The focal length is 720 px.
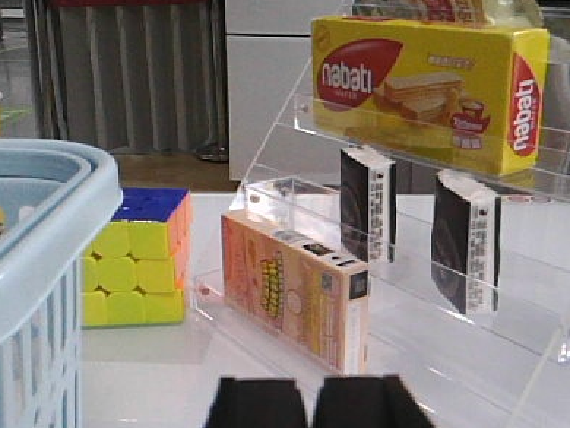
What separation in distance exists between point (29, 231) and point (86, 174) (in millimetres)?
81

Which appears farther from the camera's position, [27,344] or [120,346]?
[120,346]

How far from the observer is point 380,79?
0.530 m

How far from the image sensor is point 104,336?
56.6 centimetres

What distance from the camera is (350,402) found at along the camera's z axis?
0.103 meters

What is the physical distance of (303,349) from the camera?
52.3cm

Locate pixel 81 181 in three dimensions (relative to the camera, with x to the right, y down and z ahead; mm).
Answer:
(-90, -14, 321)

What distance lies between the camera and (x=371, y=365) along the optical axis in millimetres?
521

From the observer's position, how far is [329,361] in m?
0.501

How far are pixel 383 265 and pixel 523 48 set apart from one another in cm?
16.4

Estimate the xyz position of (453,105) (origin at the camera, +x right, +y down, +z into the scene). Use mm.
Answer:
(112, -72, 480)

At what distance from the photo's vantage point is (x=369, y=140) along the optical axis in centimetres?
55.3

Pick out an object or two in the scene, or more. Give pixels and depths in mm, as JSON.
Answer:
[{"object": "nabati box", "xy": [431, 91], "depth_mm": 492}]

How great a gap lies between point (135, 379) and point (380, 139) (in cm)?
25.0

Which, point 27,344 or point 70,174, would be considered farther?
point 70,174

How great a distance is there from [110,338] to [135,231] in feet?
0.287

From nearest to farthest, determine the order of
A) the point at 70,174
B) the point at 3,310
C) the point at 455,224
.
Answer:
the point at 3,310
the point at 70,174
the point at 455,224

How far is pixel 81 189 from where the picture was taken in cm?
30.3
